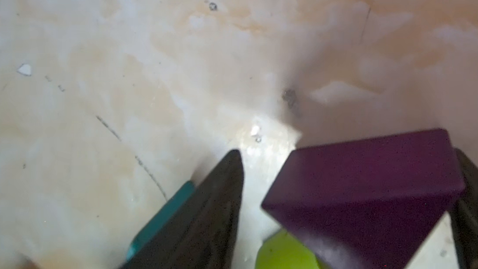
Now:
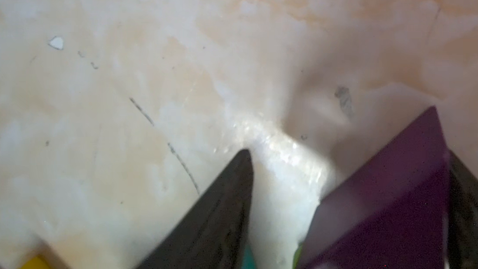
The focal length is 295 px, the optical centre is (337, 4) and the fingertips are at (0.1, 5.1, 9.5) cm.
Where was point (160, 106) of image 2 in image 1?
[125, 122]
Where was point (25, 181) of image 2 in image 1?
[7, 204]
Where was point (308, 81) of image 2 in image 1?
[257, 87]
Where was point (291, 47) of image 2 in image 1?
[239, 55]
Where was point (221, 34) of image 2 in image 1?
[174, 49]
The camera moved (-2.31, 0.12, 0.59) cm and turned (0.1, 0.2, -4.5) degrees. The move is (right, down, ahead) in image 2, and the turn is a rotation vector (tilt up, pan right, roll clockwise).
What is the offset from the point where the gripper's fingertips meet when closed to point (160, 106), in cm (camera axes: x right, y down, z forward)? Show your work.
Match in image 1: (125, 122)
Lens distortion: small
With the camera's turn undone = (125, 122) rotated by (-0.1, -0.2, 4.5) degrees = (115, 106)
Shift in x = 115 - 160 = -45 px
Pixels from centre = 115 - 337 = -222 px
Depth = (focal length × move right - pixels from centre × move ahead) / shift = (295 × (-2.31) - (-222) × 0.59) / (-45) = (-681.45 - (-130.98)) / (-45) = -550.47 / (-45) = 12.2 cm
Right of the camera ≈ -7.4 cm
Down from the camera ≈ 4.0 cm
From the fingertips = (right, down, depth) - fingertips = (-7.4, 4.0, 12.2) - (0.1, 5.1, 9.5) = (-7.5, -1.1, 2.7) cm
Would the fingertips close on that exact spot? no
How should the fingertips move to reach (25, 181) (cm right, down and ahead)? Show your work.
Match in image 1: (7, 204)
Lens distortion: small
With the camera's turn undone = (7, 204) rotated by (-0.1, -0.2, 4.5) degrees = (-10, 179)
Shift in x = -10 - 25 = -35 px
Pixels from centre = -10 - 337 = -347 px
Depth = (focal length × move right - pixels from centre × move ahead) / shift = (295 × (-2.31) - (-347) × 0.59) / (-35) = (-681.45 - (-204.73)) / (-35) = -476.72 / (-35) = 13.6 cm
Right of the camera ≈ -14.5 cm
Down from the camera ≈ 7.6 cm
From the fingertips = (right, down, depth) - fingertips = (-14.5, 7.6, 13.6) - (0.1, 5.1, 9.5) = (-14.6, 2.5, 4.1) cm
Would the fingertips close on that exact spot? no
